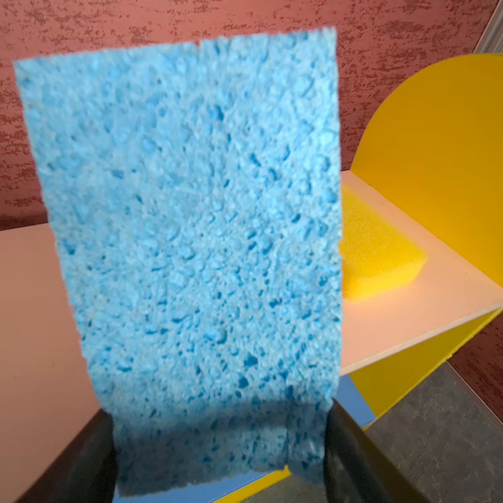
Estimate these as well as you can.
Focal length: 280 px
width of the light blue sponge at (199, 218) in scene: 6.9 centimeters
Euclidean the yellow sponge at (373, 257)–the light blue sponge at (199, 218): 18.7 centimeters
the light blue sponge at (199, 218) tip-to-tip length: 11.0 centimeters
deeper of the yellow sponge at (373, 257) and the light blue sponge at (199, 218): The yellow sponge
